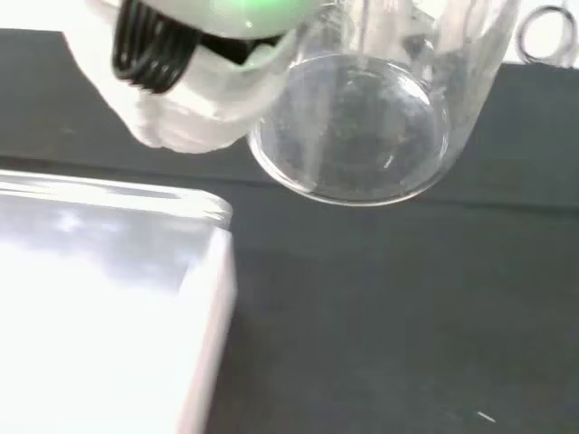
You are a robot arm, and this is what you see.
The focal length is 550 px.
Checking: how far is point x=422, y=332 from my camera right now, in cm?
Answer:
32.5
